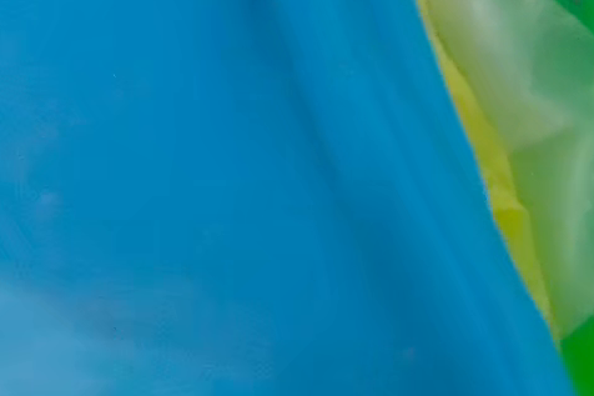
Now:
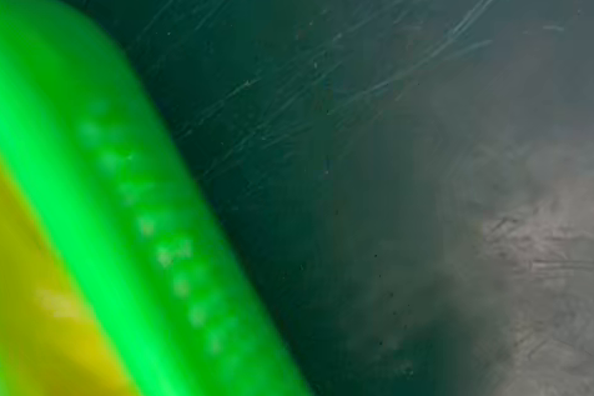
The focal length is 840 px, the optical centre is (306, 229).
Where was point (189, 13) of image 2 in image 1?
out of view
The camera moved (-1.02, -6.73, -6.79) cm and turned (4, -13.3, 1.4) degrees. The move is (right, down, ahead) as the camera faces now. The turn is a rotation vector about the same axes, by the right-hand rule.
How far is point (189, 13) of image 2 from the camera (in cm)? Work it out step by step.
Match in image 1: out of view, so can't triangulate
Depth by eye ~ 21.5 cm
